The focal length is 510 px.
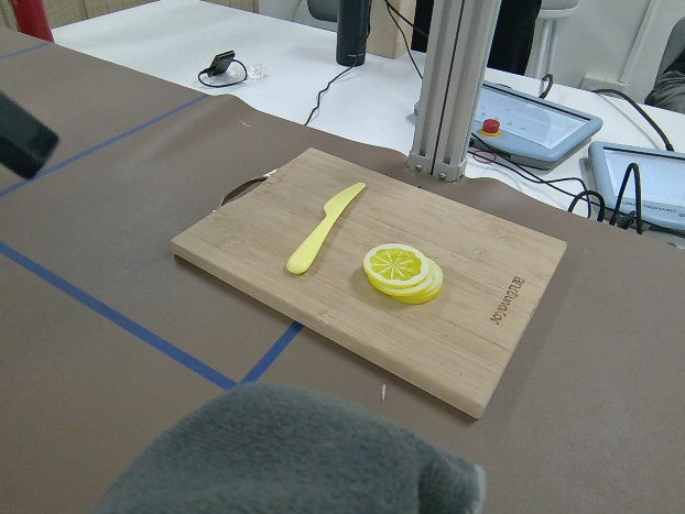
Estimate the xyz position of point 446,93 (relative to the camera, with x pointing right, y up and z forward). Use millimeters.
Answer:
(116, 183, 568)

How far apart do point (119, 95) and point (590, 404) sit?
761 mm

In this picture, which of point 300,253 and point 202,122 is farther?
point 202,122

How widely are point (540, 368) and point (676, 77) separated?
1217mm

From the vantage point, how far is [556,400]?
0.40 m

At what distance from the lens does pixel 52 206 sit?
1.848 ft

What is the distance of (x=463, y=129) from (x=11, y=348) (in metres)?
0.49

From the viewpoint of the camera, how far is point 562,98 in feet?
3.61

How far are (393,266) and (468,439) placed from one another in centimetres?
15.8

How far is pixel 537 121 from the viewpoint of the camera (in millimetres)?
945

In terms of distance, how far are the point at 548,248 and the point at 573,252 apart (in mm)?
39

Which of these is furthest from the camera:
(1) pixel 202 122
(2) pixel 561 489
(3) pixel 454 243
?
(1) pixel 202 122

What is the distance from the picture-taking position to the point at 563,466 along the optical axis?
0.36m

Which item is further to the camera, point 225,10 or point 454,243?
point 225,10

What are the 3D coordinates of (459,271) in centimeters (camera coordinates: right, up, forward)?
(11.1, -1.4, 48.4)

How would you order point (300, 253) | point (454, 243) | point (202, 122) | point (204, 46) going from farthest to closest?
1. point (204, 46)
2. point (202, 122)
3. point (454, 243)
4. point (300, 253)

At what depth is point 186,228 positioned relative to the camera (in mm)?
542

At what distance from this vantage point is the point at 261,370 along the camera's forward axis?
0.41 m

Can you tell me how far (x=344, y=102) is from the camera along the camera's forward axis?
1055 millimetres

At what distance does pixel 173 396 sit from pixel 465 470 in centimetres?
26.4

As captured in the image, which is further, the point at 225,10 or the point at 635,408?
the point at 225,10

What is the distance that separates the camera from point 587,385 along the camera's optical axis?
409 millimetres

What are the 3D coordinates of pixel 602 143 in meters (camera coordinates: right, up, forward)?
(0.453, 0.198, 0.885)
